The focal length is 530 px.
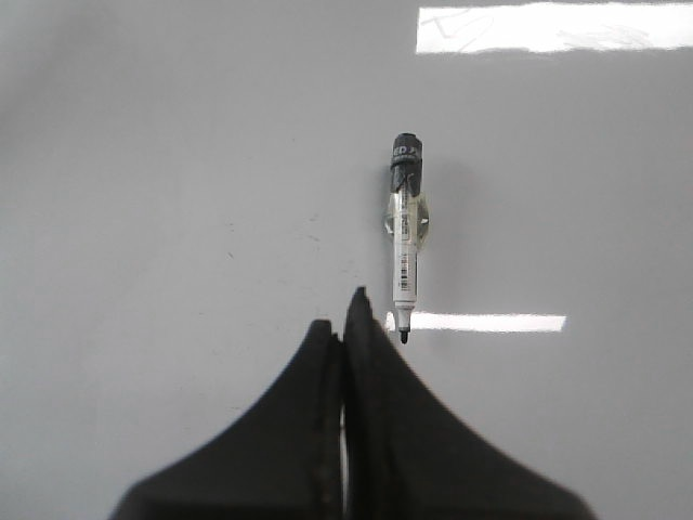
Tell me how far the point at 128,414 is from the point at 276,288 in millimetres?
121

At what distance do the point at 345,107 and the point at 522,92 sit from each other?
12.8 centimetres

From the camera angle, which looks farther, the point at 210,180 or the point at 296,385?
the point at 210,180

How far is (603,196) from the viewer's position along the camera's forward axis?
1.209 feet

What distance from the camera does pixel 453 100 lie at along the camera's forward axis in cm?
38.4

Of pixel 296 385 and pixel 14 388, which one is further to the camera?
pixel 14 388

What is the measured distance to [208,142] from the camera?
379mm

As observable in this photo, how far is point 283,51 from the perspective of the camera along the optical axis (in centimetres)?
39.3

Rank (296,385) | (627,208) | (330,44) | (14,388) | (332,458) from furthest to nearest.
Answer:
(330,44)
(627,208)
(14,388)
(296,385)
(332,458)

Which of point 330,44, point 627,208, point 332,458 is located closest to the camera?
point 332,458

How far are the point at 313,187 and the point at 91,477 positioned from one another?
230 millimetres

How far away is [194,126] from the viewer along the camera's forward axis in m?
0.382

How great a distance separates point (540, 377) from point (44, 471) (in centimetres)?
31.6

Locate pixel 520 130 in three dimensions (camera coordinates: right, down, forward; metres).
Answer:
(0.123, -0.075, 0.379)

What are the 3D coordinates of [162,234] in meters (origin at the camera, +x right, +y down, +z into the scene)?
(-0.126, -0.001, 0.365)

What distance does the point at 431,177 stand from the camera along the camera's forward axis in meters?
0.373

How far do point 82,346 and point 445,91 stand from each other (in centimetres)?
30.3

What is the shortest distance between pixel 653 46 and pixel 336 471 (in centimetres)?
42.9

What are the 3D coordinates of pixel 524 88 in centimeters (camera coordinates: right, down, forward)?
(12.8, -10.7, 38.5)

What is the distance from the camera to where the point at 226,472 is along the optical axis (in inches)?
2.38

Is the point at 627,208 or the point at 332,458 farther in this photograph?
the point at 627,208

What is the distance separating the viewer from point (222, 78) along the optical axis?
1.275 ft

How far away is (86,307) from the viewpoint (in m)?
0.354
